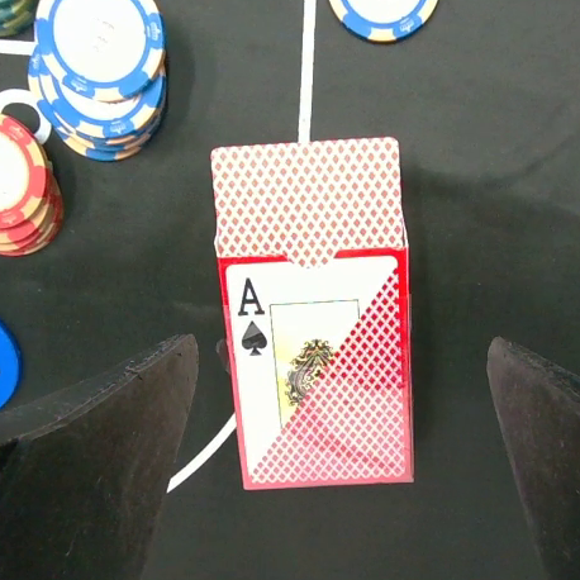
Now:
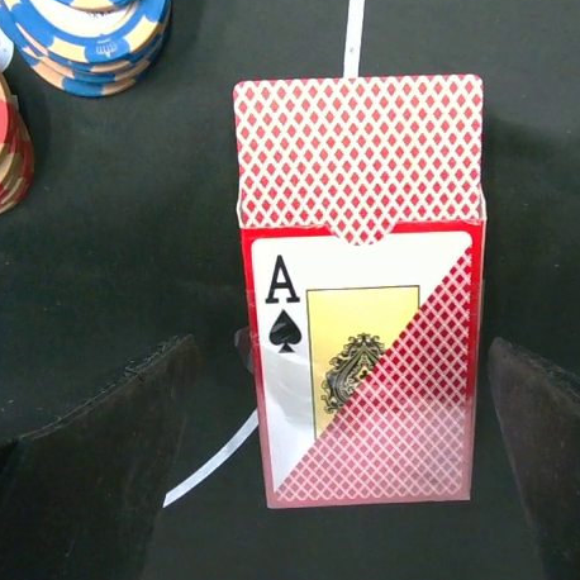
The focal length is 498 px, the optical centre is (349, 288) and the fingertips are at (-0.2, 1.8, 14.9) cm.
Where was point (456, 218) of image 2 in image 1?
[385, 246]
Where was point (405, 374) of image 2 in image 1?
[352, 372]
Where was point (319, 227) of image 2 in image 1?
[278, 255]
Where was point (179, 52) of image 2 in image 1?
[172, 127]
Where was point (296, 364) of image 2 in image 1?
[264, 365]
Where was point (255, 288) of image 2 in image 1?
[229, 303]
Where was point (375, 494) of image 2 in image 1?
[333, 477]
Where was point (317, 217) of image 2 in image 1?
[276, 247]
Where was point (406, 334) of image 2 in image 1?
[350, 339]
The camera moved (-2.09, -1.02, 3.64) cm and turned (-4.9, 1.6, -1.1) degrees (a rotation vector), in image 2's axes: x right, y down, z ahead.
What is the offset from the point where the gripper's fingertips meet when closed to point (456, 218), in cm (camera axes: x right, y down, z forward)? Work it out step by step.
In image 1: (385, 246)
Lens distortion: small
Corrected for the turn = (385, 246) rotated by (4.9, -1.6, 1.1) degrees = (373, 203)
Parallax in x = 373 − 456 = -83 px
Pixels from centre = 373 − 349 = 24 px
Depth = (focal length × move right − pixels from centre × move ahead) ÷ parallax = (498 × (-2.09) − 24 × 3.64) ÷ (-83) = (-1040.82 − 87.36) ÷ (-83) = -1128.18 ÷ (-83) = 13.6 cm
Right of the camera = (x − centre x) × depth ÷ focal length = (456 − 349) × 13.6 ÷ 498 = 2.9 cm
Down from the camera = (y − centre y) × depth ÷ focal length = (218 − 288) × 13.6 ÷ 498 = -1.9 cm
Offset = (right, down, depth) − fingertips = (2.9, -1.9, 13.6) − (-0.2, 1.8, 14.9) = (3.1, -3.7, -1.3) cm
Is that point where the fingertips would close? no
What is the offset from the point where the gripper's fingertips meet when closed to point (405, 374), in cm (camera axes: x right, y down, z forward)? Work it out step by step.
In image 1: (352, 372)
Lens distortion: small
Corrected for the turn = (352, 372) rotated by (4.9, -1.6, 1.1) degrees = (337, 329)
Parallax in x = 337 − 405 = -68 px
Pixels from centre = 337 − 349 = -12 px
Depth = (focal length × move right − pixels from centre × move ahead) ÷ parallax = (498 × (-2.09) − (-12) × 3.64) ÷ (-68) = (-1040.82 − (-43.68)) ÷ (-68) = -997.14 ÷ (-68) = 14.7 cm
Right of the camera = (x − centre x) × depth ÷ focal length = (405 − 349) × 14.7 ÷ 498 = 1.7 cm
Down from the camera = (y − centre y) × depth ÷ focal length = (374 − 288) × 14.7 ÷ 498 = 2.5 cm
Offset = (right, down, depth) − fingertips = (1.7, 2.5, 14.7) − (-0.2, 1.8, 14.9) = (1.9, 0.7, -0.2) cm
Is that point where the fingertips would close? yes
